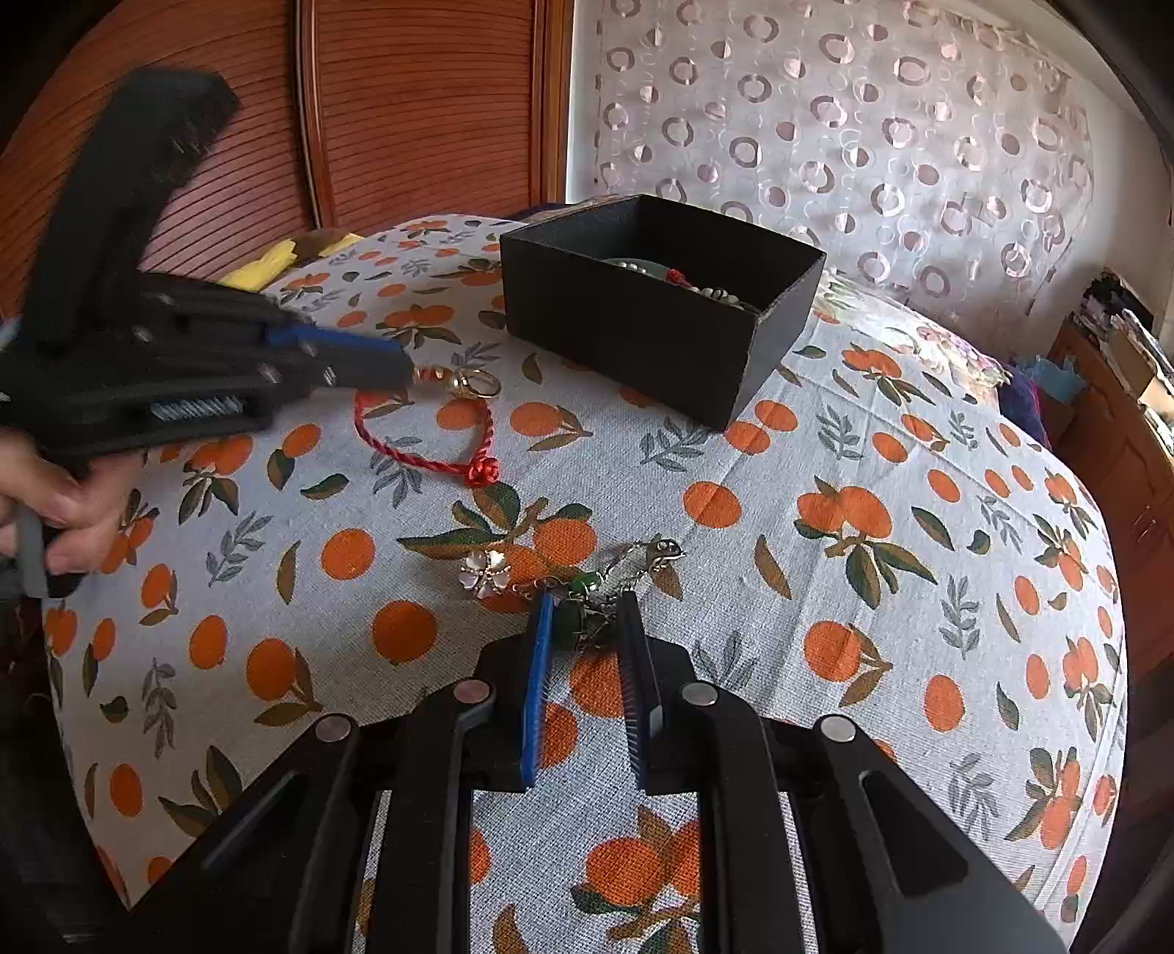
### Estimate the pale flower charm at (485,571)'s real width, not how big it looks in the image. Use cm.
approximately 1.6 cm

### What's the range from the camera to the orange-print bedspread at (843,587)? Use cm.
approximately 13.6 cm

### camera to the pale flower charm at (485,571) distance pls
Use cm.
approximately 13.4 cm

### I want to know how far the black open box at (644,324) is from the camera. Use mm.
approximately 169 mm

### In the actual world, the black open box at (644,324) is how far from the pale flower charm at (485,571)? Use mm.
approximately 111 mm

